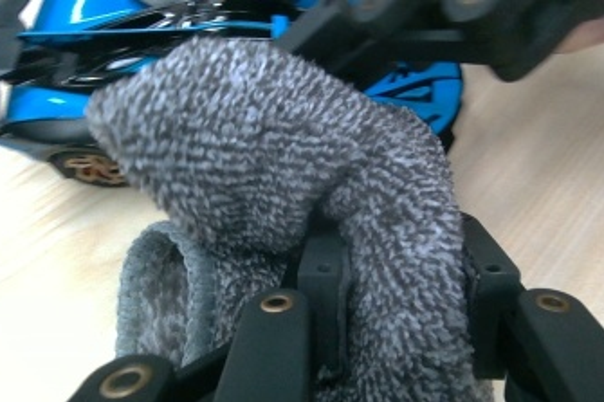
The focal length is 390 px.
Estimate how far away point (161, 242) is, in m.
0.084
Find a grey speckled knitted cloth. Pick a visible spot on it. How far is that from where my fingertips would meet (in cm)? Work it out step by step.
Where the fingertips would meet: pixel (388, 242), depth: about 11.4 cm
Grey speckled knitted cloth: pixel (278, 172), depth: about 7.2 cm
Forward = object depth - fingertip depth = 7.2 - 11.4 = -4.2 cm
Right of the fingertips: about -2.4 cm
Down from the fingertips: about -1.6 cm
Distance = sqrt(forward^2 + right^2 + down^2) = sqrt((-4.2)^2 + (-2.4)^2 + (-1.6)^2) = 5.1 cm
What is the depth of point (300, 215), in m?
0.075
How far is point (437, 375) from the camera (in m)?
0.063
